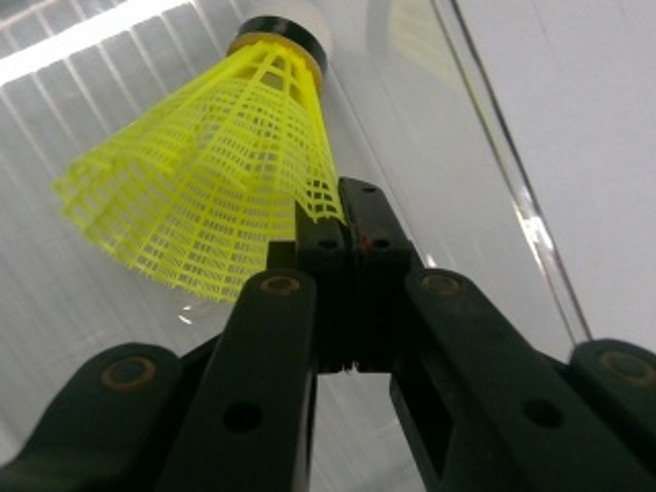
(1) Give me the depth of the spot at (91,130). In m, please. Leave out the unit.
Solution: 0.132
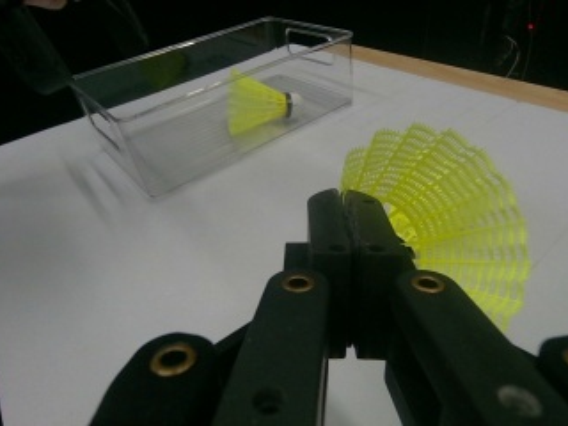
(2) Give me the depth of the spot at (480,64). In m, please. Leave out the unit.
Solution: 1.404
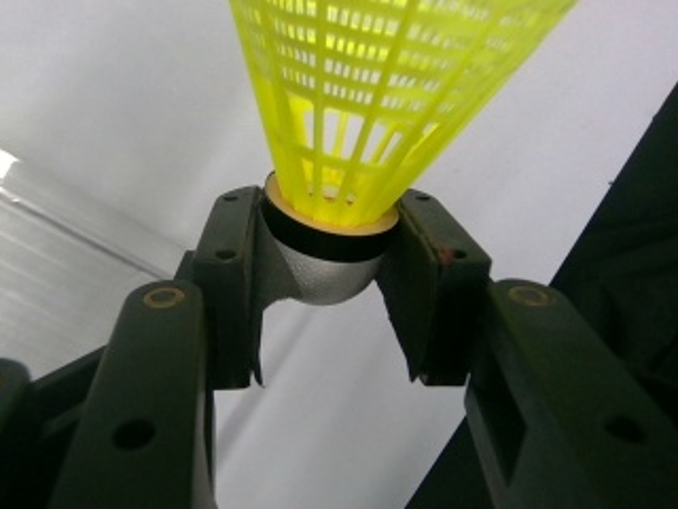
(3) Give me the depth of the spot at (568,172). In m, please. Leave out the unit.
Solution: 0.225
